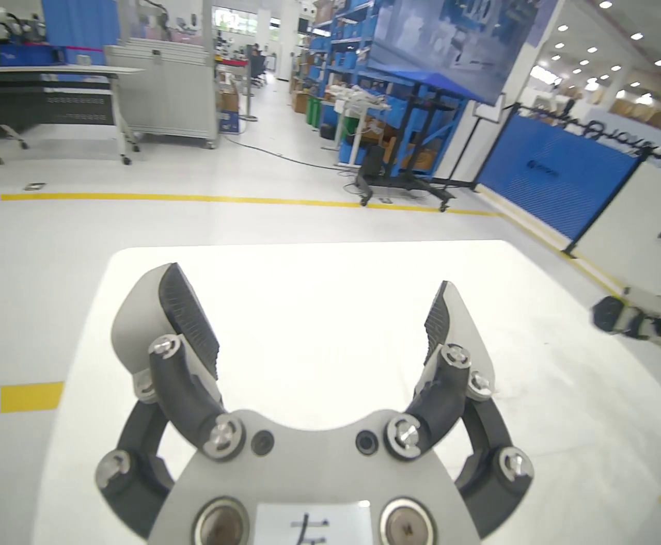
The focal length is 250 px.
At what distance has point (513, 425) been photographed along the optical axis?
31.8 centimetres

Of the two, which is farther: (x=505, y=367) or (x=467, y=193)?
(x=467, y=193)

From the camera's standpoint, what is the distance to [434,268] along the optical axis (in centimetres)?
55.3

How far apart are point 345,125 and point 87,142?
9.717ft

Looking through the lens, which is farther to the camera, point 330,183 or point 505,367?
point 330,183

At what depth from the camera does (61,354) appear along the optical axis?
0.886 metres

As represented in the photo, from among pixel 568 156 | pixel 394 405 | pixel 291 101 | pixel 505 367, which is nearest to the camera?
pixel 394 405

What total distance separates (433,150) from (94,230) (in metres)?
3.372

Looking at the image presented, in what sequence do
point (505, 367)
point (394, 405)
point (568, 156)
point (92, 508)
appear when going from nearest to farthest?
point (92, 508) < point (394, 405) < point (505, 367) < point (568, 156)

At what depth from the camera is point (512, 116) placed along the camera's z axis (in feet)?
9.303

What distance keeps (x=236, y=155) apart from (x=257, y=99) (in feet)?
10.643

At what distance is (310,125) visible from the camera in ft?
14.513

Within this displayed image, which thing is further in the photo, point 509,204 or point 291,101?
point 291,101

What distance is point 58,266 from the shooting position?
1.169m

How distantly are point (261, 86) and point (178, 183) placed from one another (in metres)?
5.557

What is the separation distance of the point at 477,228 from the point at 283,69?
6.306 meters

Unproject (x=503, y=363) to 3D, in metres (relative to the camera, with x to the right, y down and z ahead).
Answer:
(0.301, 0.149, 0.393)

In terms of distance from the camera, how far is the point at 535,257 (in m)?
2.290

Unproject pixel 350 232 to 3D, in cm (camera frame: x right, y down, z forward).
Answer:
(23.8, -31.8, 196.2)

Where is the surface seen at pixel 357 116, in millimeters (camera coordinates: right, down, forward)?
(493, -2130, 3309)

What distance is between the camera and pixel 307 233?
6.029 ft

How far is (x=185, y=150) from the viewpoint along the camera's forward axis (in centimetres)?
250.3

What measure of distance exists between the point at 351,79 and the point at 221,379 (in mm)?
5244
